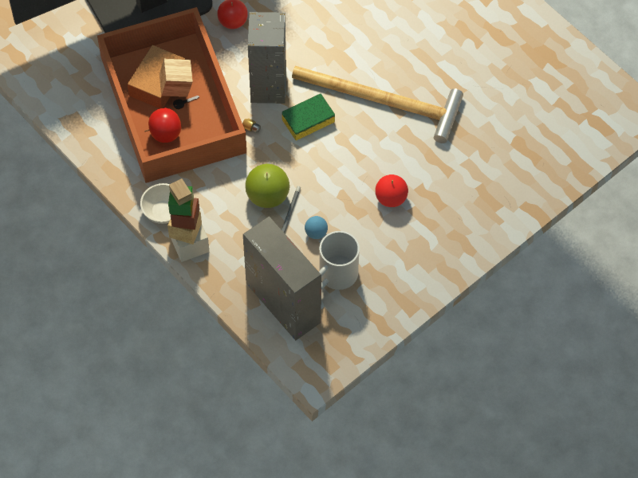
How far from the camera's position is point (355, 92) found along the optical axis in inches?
141.79

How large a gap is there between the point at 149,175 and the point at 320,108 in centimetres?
35.0

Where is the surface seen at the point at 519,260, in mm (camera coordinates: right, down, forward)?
(480, 51, 4499)

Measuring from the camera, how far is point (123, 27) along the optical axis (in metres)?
3.683

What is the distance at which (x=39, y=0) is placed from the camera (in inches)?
139.90

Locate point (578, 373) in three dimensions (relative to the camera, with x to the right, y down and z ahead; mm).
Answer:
(601, 311, 4358)

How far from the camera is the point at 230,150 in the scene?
3531 mm

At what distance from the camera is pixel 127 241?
4.519m

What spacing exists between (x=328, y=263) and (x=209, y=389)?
1.071m

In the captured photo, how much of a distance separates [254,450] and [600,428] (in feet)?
2.595

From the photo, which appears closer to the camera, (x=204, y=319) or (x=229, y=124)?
(x=229, y=124)

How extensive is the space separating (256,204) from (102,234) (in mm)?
1134

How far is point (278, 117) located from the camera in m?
3.597

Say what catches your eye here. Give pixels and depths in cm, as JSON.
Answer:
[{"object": "plug", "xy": [251, 125], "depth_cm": 356.4}, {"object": "sponge", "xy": [308, 116], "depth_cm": 356.4}]

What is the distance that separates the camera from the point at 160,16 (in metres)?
3.696

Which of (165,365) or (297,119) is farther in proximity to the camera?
(165,365)

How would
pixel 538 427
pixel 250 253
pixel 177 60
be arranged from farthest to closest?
1. pixel 538 427
2. pixel 177 60
3. pixel 250 253

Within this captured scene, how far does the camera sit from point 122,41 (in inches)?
142.62
